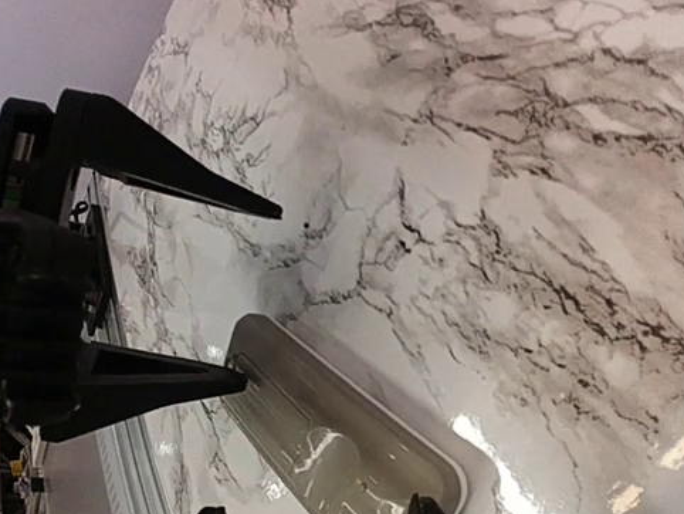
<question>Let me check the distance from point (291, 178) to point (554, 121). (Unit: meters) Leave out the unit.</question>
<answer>0.137</answer>
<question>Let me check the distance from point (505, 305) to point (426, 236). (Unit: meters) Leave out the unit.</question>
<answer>0.041</answer>
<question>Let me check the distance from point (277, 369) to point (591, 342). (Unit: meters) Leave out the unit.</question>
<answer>0.115</answer>
